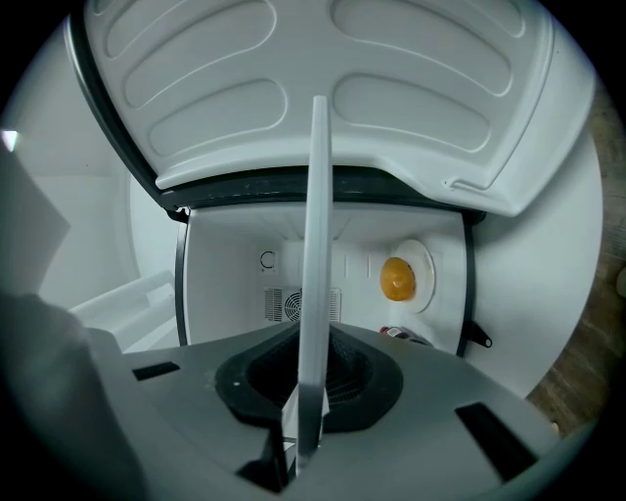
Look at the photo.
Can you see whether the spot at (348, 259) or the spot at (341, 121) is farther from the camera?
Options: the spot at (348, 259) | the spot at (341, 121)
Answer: the spot at (348, 259)
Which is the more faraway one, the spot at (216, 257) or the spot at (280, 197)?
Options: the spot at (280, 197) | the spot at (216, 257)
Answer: the spot at (216, 257)
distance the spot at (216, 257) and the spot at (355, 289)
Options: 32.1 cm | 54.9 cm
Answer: 32.1 cm
